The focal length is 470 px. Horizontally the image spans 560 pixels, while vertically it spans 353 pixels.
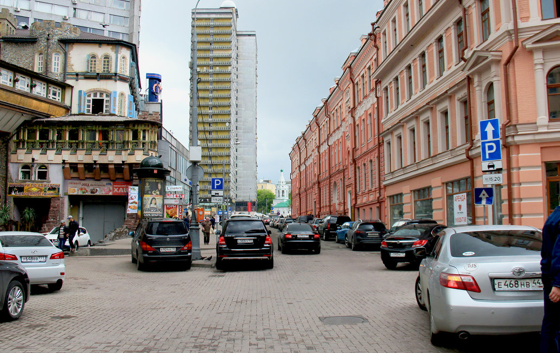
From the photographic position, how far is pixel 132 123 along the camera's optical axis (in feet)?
124

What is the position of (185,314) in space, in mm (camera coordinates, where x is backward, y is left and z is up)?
(-8289, 1656, -2418)

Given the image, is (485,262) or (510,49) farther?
(510,49)

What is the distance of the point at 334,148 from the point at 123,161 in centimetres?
2446

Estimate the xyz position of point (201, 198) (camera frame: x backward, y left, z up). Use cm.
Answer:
(-5269, 868, -244)

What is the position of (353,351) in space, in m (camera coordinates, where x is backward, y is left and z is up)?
(-5.72, -0.90, -2.14)

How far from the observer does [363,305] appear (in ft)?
28.7

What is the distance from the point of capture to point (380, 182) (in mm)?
34993

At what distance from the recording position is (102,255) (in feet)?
79.7

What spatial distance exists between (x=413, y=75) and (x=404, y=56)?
2210 millimetres

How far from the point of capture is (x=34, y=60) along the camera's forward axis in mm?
43831

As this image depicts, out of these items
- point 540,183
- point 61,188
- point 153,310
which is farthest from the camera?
point 61,188

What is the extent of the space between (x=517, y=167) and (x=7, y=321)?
16208mm

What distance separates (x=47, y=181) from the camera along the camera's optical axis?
124ft

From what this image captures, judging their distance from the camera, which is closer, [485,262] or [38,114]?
[485,262]

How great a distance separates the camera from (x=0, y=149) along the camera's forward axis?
3729 centimetres

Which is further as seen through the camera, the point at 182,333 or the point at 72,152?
the point at 72,152

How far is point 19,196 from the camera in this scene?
37309mm

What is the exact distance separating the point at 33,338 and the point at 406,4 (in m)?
27.9

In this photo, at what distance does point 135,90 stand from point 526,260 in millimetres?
47782

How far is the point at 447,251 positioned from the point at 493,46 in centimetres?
1556

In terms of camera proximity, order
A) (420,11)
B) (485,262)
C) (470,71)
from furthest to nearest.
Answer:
(420,11), (470,71), (485,262)

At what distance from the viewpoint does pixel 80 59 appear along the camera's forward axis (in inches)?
1733
